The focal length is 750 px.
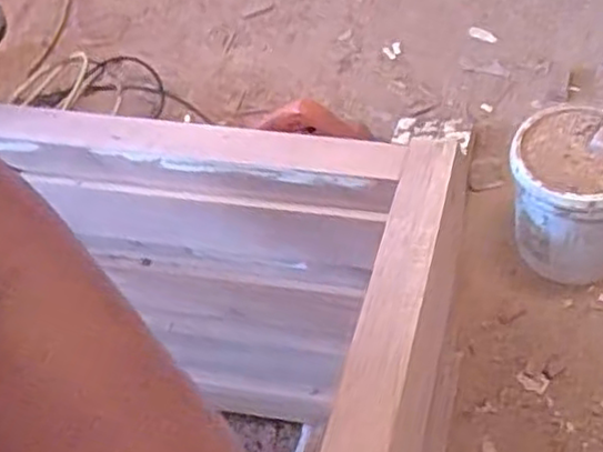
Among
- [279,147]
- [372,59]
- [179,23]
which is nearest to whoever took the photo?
[279,147]

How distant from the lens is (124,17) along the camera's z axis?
186.7 cm

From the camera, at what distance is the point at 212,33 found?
1.682 m

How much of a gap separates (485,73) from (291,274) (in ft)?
3.016

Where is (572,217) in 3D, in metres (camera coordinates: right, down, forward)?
(0.350, -0.010, 0.934)

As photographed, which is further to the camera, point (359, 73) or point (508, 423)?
point (359, 73)

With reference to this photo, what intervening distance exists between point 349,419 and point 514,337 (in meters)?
0.637

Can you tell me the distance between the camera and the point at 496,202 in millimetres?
1207

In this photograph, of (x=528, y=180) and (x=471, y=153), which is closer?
(x=528, y=180)

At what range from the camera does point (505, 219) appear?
1170mm

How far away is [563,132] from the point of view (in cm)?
98.6

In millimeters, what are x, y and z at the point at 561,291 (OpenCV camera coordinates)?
(375, 97, 1050)

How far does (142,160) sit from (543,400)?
618 mm

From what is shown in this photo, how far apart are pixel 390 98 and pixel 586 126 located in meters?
0.520

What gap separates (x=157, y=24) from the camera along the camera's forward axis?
5.989 feet

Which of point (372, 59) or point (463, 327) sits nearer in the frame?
point (463, 327)

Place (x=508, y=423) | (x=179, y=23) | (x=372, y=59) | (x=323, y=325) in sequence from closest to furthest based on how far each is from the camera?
(x=323, y=325), (x=508, y=423), (x=372, y=59), (x=179, y=23)

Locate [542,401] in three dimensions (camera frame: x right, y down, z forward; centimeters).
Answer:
(31.1, 22.9, 95.0)

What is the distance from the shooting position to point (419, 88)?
4.744 ft

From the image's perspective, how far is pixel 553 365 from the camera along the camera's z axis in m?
0.974

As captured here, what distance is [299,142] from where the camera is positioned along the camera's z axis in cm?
58.2

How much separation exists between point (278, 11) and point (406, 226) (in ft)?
4.550

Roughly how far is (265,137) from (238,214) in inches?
2.60
